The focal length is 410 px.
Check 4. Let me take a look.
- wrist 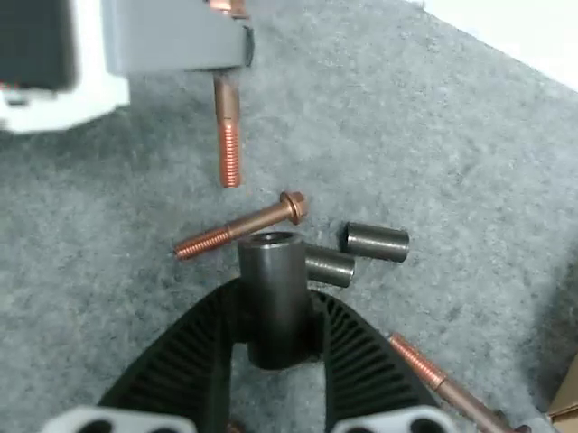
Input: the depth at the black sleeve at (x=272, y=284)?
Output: 10.9 centimeters
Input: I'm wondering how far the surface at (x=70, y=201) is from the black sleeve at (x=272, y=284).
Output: 15.4 centimeters
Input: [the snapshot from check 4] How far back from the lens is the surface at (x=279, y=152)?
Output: 26.1 centimeters
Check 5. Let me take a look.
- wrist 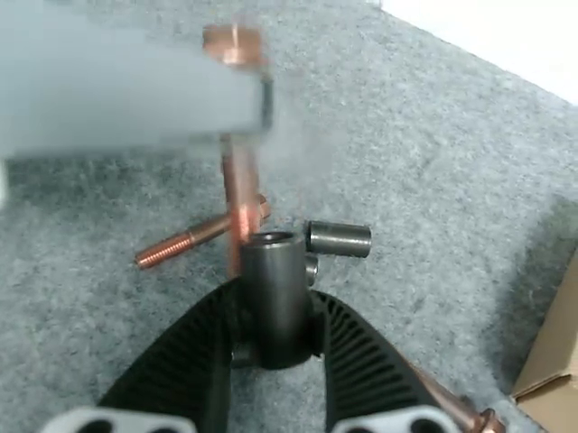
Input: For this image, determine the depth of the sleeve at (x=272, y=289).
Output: 10.8 centimeters
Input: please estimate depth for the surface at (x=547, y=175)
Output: 30.7 centimeters
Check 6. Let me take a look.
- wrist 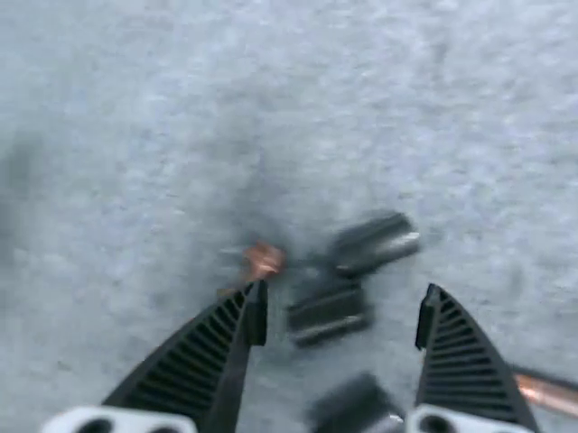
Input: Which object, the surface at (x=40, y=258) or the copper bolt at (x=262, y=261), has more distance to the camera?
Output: The surface at (x=40, y=258)
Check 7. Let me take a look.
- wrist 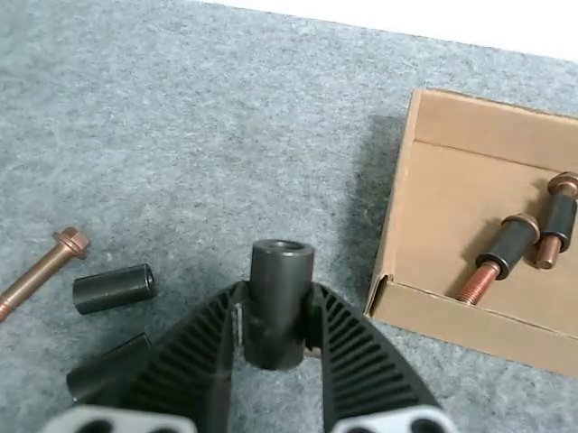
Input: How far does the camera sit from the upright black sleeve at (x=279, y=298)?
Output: 12.1 centimeters
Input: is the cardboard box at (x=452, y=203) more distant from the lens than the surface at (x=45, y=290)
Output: Yes
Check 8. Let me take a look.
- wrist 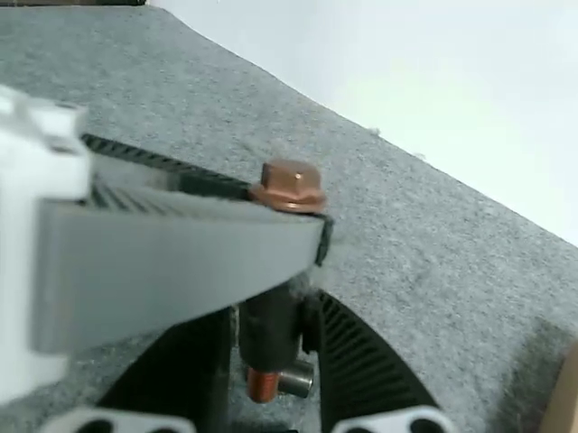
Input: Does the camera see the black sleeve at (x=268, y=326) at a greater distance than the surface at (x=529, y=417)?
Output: No
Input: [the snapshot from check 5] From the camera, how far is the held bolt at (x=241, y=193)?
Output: 11.4 centimeters
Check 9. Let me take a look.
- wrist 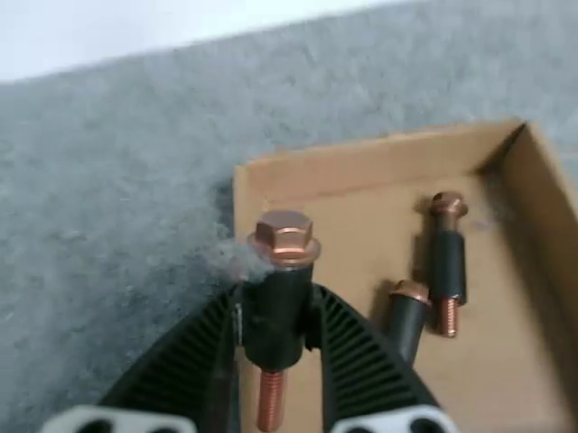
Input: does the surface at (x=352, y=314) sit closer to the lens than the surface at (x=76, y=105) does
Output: Yes
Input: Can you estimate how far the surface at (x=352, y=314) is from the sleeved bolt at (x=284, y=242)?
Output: 2.7 centimeters
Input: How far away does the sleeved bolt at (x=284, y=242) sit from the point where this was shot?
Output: 11.3 centimeters
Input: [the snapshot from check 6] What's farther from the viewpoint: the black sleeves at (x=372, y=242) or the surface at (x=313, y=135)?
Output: The surface at (x=313, y=135)
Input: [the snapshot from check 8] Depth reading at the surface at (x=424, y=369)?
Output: 24.3 centimeters
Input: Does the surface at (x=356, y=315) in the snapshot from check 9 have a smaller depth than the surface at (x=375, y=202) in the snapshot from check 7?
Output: Yes
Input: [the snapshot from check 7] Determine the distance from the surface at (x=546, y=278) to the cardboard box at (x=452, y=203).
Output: 6.5 centimeters
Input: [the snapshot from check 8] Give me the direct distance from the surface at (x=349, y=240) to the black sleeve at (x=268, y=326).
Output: 20.9 centimeters
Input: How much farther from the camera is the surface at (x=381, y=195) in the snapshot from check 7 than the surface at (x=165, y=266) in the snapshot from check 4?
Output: 5.6 centimeters
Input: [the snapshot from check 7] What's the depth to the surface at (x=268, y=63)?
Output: 34.7 centimeters
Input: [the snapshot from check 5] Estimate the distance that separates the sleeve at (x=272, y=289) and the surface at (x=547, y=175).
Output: 28.2 centimeters
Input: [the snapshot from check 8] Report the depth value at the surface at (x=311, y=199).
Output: 10.5 centimeters
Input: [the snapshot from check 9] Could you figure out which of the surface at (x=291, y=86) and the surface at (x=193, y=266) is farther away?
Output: The surface at (x=291, y=86)
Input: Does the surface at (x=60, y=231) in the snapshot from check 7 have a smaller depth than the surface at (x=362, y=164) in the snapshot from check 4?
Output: Yes
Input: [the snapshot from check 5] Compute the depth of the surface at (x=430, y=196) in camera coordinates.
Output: 26.9 centimeters
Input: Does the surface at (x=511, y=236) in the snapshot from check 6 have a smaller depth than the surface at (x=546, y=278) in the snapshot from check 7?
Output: Yes
